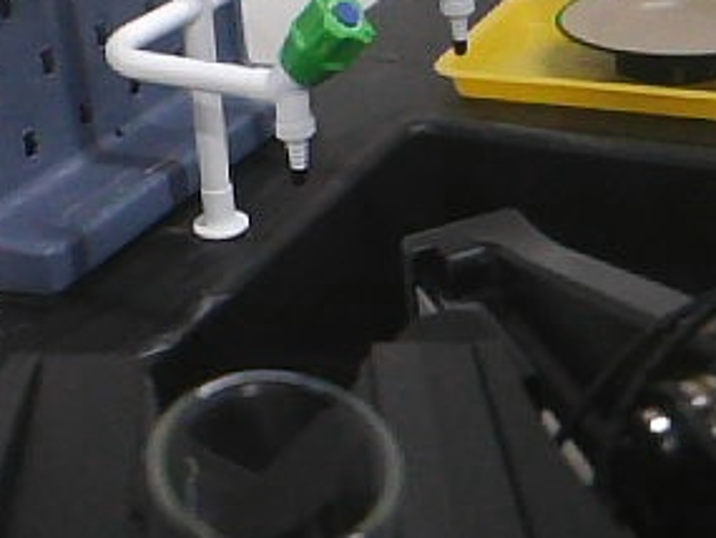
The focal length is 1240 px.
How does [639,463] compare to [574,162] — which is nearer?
[639,463]

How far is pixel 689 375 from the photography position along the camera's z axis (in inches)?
7.70

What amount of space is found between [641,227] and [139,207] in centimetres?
42.8

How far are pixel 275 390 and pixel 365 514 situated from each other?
17 mm

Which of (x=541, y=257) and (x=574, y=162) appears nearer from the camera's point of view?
(x=541, y=257)

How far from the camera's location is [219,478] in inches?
4.20

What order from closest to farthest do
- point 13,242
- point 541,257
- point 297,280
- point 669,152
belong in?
1. point 541,257
2. point 13,242
3. point 297,280
4. point 669,152

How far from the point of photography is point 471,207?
3.786 feet

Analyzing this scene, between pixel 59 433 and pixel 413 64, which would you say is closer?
pixel 59 433

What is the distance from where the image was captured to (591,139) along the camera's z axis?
1082mm

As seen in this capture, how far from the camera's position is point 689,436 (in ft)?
0.626

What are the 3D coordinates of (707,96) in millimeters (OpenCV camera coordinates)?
(297, -148, 1080)

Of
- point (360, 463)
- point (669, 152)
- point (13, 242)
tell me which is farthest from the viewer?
point (669, 152)

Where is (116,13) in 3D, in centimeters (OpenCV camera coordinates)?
(-20.2, -21.3, 101.4)

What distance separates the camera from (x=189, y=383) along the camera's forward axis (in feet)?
2.834

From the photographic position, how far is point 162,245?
37.91 inches

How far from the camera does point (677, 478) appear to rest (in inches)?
7.66

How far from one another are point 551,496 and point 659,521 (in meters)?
0.104

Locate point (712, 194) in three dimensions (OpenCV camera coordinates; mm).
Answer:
(287, -62, 1038)

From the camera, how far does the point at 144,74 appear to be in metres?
0.790

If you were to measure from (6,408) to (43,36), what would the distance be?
87.5cm

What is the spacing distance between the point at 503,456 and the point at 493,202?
1.041 meters
